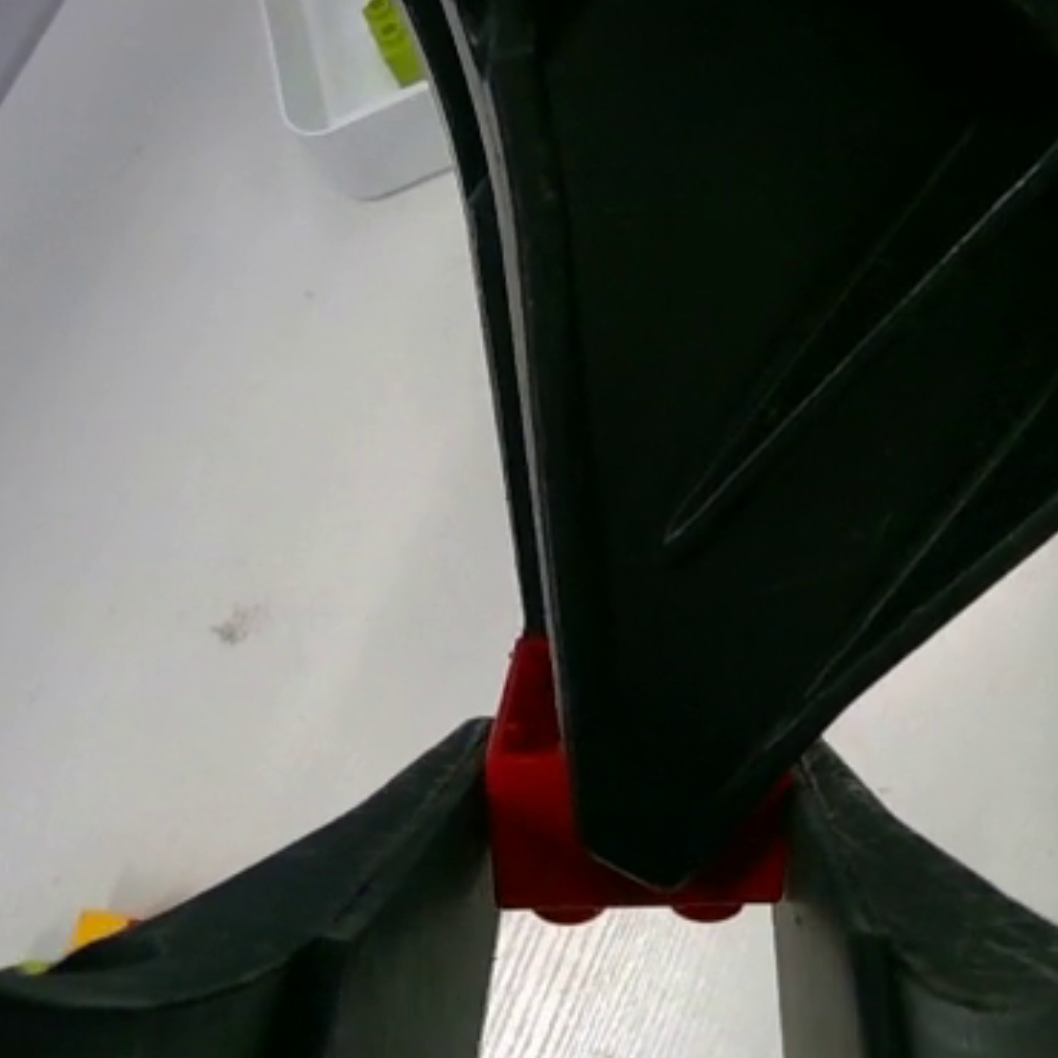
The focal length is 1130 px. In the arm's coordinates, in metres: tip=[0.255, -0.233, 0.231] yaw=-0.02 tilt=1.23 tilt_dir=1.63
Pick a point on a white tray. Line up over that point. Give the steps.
White tray: at (372, 127)
Going straight down, the gripper lands at: (807, 900)
Gap right in the picture ~ -0.152 m
Gap up in the picture ~ 0.284 m
Picture right, in the arm's axes = (cos(yaw), sin(yaw)) = (cos(-0.02), sin(-0.02)) = (1.000, -0.020)
Picture up, in the arm's axes = (-sin(yaw), cos(yaw)) = (0.020, 1.000)
Move = gap right * picture right + gap up * picture up = -0.152 * (1.000, -0.020) + 0.284 * (0.020, 1.000) = (-0.146, 0.287) m
Goal = tip + move = (0.255, -0.233) + (-0.146, 0.287) = (0.109, 0.054) m
Length of the move = sqrt((-0.146)**2 + 0.287**2) = 0.322 m
Already lined up (within 0.02 m)? 0.322 >= 0.02, so no
